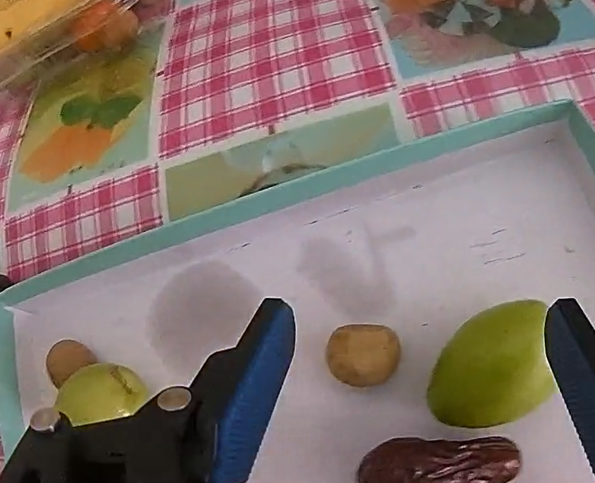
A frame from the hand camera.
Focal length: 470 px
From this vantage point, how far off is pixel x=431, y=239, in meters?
0.181
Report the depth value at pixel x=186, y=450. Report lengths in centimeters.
7.5
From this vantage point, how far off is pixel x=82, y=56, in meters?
0.281
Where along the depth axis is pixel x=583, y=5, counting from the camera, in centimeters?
19.1
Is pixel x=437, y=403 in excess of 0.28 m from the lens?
no
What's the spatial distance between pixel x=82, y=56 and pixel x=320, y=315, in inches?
9.4
